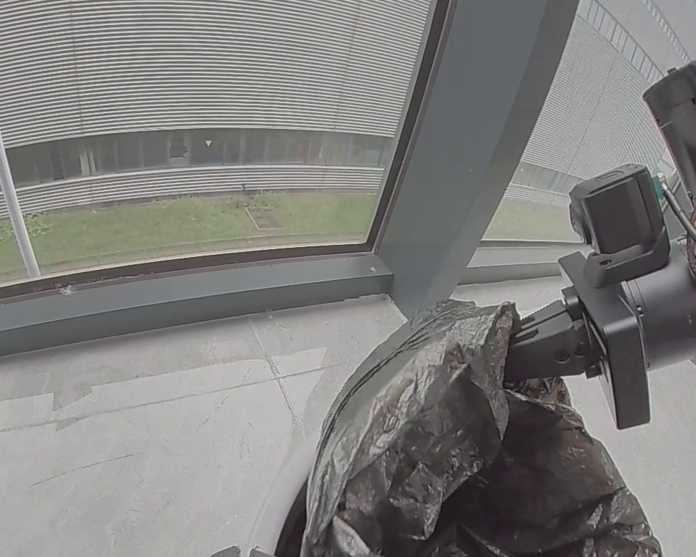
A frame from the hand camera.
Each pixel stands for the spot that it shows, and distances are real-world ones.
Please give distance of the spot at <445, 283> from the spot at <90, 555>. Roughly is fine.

The real-world distance between the spot at <445, 283> and the spot at <90, 555> is approximately 59 cm.

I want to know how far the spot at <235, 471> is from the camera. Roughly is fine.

The spot at <235, 471> sits 34 cm from the camera.

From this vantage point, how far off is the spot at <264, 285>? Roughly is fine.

The camera's distance to the spot at <264, 285> comes out to 53 cm.

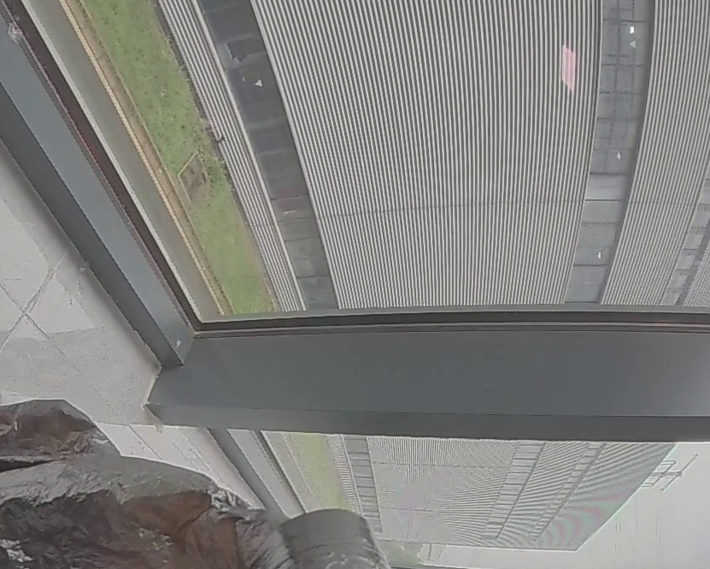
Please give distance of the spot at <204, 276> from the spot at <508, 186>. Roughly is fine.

The real-world distance between the spot at <204, 276> and the spot at <508, 186> is approximately 42 cm.

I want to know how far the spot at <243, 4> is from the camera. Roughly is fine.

The spot at <243, 4> sits 39 cm from the camera.

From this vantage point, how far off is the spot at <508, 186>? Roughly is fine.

The camera's distance to the spot at <508, 186> comes out to 51 cm.

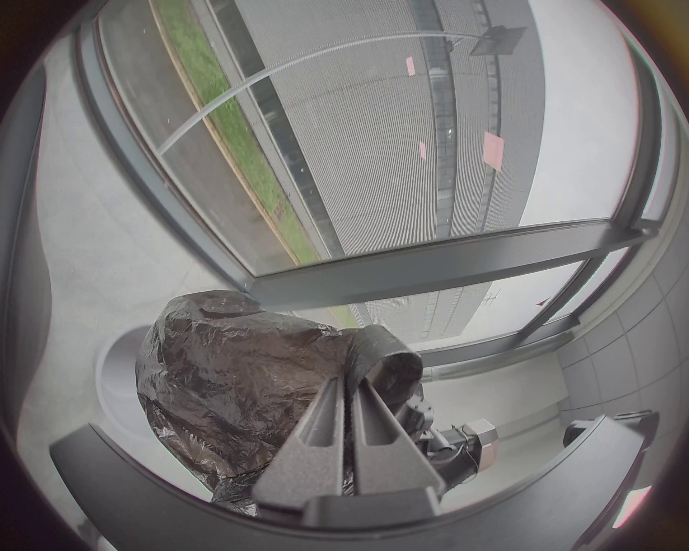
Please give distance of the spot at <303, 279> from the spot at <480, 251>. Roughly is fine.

The real-world distance between the spot at <303, 279> and the spot at <480, 251> is approximately 65 cm.

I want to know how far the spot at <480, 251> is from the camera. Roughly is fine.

The spot at <480, 251> sits 56 cm from the camera.

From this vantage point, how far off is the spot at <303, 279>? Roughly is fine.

The camera's distance to the spot at <303, 279> comes out to 69 cm.

